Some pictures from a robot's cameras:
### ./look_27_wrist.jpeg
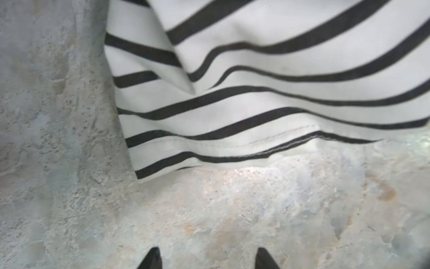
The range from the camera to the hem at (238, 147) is 13.3 cm.
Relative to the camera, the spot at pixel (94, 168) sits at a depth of 14.2 cm.
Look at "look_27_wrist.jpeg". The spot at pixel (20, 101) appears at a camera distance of 12.6 cm.
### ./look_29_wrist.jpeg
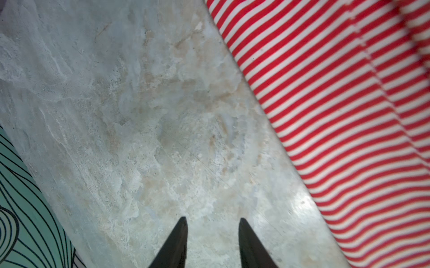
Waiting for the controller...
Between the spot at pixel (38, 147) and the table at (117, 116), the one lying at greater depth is the spot at pixel (38, 147).
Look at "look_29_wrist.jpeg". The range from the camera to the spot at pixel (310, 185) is 14.4 cm.
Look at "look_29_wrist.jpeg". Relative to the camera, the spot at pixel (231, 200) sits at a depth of 17.3 cm.
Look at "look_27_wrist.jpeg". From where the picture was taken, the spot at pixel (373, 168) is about 15.8 cm away.
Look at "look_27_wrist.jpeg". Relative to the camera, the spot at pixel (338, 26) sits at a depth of 6.8 cm.
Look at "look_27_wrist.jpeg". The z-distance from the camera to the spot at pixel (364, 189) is 16.2 cm.
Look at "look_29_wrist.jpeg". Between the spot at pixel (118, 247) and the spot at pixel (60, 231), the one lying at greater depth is the spot at pixel (60, 231).
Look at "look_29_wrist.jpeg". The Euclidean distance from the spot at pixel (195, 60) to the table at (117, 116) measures 12.9 cm.
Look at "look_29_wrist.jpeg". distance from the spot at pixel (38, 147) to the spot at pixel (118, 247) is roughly 22.3 cm
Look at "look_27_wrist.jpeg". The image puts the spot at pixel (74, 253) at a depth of 16.0 cm.
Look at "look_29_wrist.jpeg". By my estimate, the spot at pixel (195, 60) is 15.5 cm from the camera.
